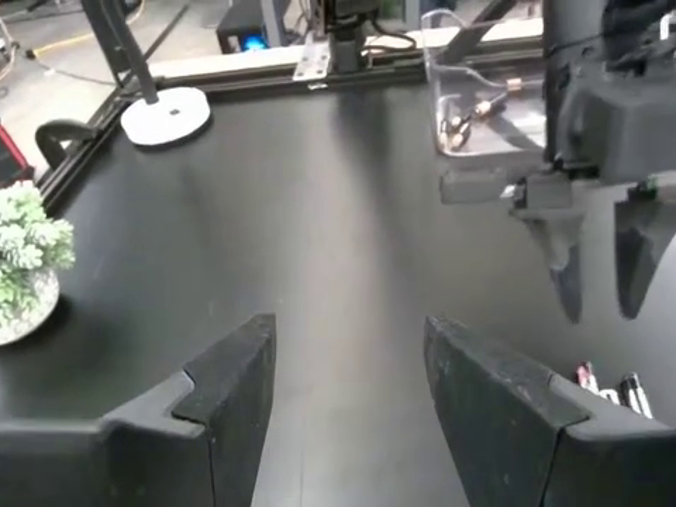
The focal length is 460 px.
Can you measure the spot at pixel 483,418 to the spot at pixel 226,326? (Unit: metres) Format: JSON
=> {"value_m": 0.42}
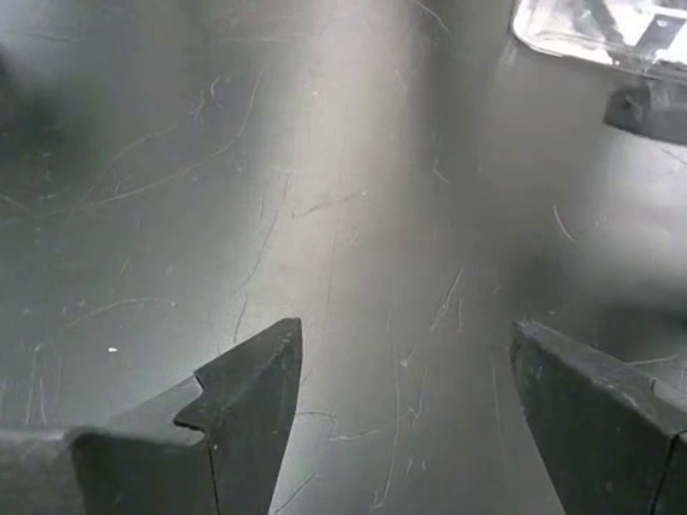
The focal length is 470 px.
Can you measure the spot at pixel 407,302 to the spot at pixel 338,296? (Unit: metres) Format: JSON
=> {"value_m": 0.04}
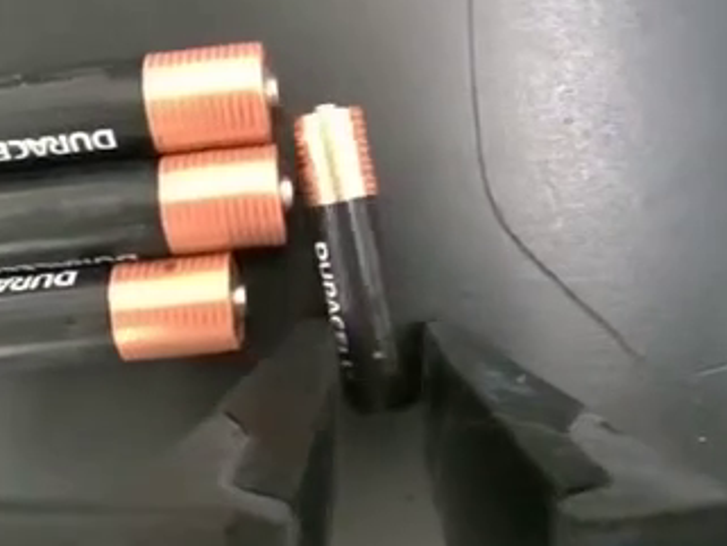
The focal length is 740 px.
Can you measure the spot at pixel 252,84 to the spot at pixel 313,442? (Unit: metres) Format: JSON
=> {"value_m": 0.05}
